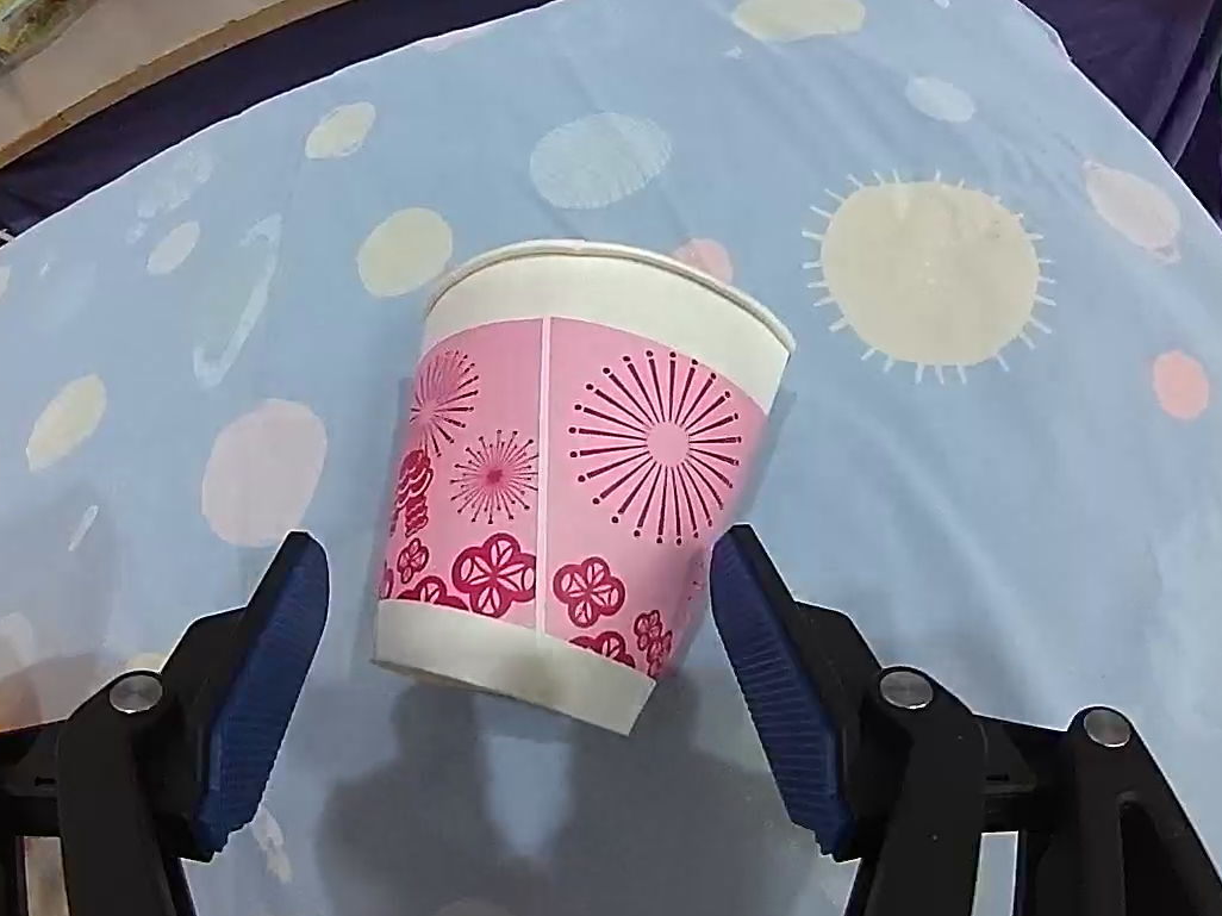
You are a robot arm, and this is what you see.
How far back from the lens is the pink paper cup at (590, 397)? Roughly 13.0 cm.
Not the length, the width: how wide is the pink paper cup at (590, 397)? About 6.5 cm across.
